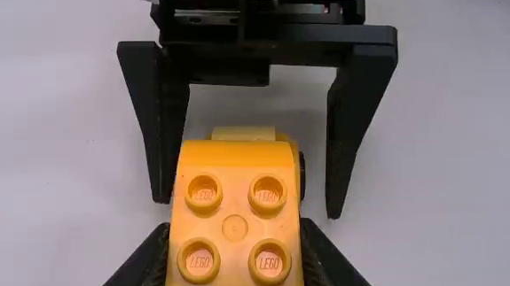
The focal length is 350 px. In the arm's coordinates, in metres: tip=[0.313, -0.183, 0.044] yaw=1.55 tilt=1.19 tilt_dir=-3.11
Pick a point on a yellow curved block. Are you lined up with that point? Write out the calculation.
Yellow curved block: at (235, 270)
Going straight down, the gripper lands at: (235, 240)
Error right in the picture ≈ 0.001 m
Error up in the picture ≈ -0.011 m
Picture right, in the arm's axes = (cos(yaw), sin(yaw)) = (cos(1.55), sin(1.55)) = (0.021, 1.000)
Picture up, in the arm's axes = (-sin(yaw), cos(yaw)) = (-1.000, 0.021)
Move = error right × picture right + error up × picture up = 0.001 × (0.021, 1.000) + (-0.011) × (-1.000, 0.021) = (0.011, 0.001) m
Target = tip + move = (0.313, -0.183) + (0.011, 0.001) = (0.324, -0.182) m
Distance to move = √(0.011² + 0.001²) = 0.011 m
Lined up (within 0.02 m)? 0.011 < 0.02, so yes
